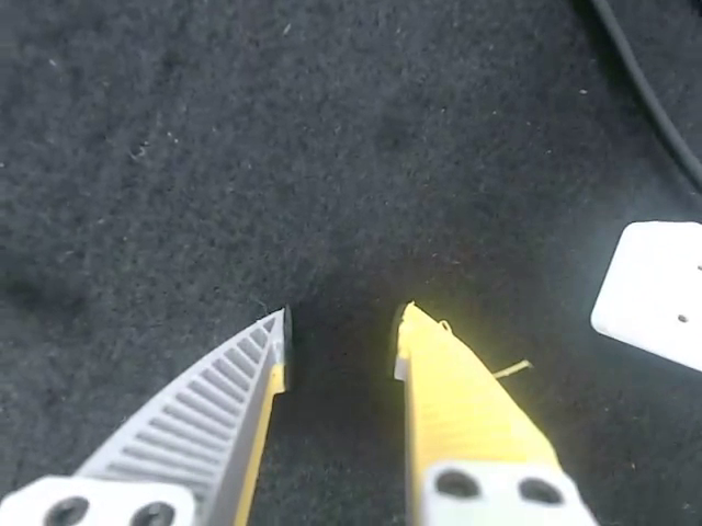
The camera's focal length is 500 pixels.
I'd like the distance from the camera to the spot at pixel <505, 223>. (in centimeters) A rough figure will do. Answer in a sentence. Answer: The camera is separated from the spot at pixel <505, 223> by 11 centimeters.
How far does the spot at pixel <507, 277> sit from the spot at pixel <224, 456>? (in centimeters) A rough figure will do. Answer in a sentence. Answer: distance from the spot at pixel <224, 456> to the spot at pixel <507, 277> is roughly 7 centimeters
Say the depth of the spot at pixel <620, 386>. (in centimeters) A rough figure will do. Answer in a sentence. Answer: The distance from the camera to the spot at pixel <620, 386> is 12 centimeters.
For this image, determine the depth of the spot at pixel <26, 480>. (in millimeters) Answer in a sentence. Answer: In camera coordinates, the spot at pixel <26, 480> has a depth of 112 millimeters.
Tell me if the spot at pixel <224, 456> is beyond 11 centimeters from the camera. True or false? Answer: false
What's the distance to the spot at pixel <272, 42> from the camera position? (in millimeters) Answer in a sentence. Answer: The spot at pixel <272, 42> appears at a camera distance of 98 millimeters.
